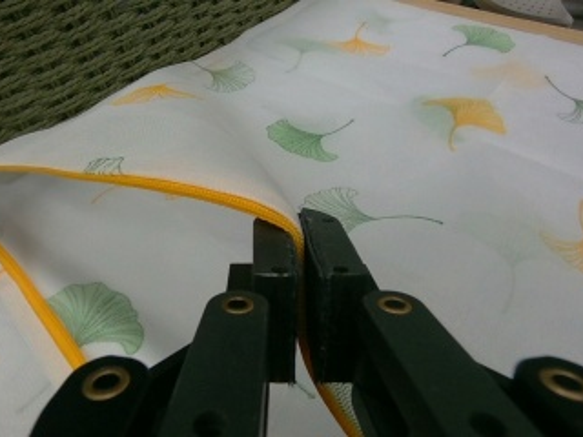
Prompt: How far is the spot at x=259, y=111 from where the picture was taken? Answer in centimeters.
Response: 27.9 cm

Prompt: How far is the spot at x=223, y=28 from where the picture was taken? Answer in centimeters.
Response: 32.7 cm

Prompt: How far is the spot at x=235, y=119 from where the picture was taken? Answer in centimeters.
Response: 27.4 cm

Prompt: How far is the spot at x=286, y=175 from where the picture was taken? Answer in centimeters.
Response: 23.7 cm

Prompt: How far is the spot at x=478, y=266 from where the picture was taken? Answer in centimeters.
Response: 19.6 cm

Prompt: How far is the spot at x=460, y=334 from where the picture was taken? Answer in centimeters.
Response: 17.3 cm

